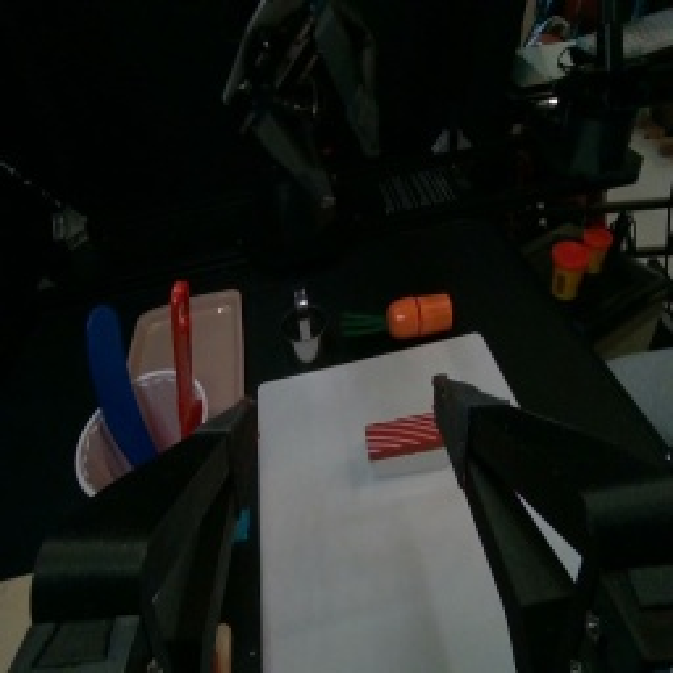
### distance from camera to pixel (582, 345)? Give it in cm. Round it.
Roughly 46 cm.

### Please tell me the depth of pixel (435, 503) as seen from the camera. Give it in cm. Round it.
Estimated at 36 cm.

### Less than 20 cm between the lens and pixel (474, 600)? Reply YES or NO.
NO

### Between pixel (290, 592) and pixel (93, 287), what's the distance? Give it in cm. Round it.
That's roughly 49 cm.

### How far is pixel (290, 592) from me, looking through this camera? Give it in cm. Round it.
Approximately 33 cm.

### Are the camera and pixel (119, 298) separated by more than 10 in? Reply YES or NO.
YES

